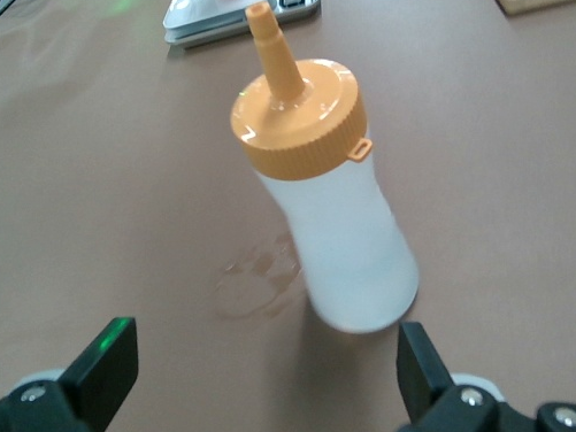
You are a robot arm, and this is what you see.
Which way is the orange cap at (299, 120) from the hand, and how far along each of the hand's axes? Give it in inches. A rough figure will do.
0 inches to the right, 3 inches up, 0 inches forward
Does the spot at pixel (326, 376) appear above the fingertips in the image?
no
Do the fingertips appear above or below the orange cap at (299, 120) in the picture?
below
